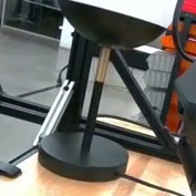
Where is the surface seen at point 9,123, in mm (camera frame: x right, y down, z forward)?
(-695, 216, 3147)

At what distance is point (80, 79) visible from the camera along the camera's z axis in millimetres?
735

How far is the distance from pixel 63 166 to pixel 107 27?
0.726 feet

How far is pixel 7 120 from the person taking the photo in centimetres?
322.4

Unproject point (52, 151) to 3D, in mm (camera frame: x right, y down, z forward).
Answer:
(-71, 87, 607)

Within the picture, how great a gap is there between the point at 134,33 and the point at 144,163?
9.92 inches

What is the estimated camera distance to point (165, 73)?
2.603 m

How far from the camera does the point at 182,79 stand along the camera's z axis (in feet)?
0.854

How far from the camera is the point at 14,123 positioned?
10.384 ft

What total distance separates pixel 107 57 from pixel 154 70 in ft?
7.063

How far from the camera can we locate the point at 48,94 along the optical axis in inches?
138.25

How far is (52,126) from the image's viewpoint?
0.699m

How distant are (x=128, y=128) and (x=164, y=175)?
199 mm

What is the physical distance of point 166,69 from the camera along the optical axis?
259.3 centimetres

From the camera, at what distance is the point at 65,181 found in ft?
1.843

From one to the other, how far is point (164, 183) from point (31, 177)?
0.713ft

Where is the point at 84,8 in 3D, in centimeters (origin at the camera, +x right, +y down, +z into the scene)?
(-1.5, -12.4, 53.7)

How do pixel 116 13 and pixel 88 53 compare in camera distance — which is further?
pixel 88 53

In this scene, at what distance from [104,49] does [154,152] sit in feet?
0.798
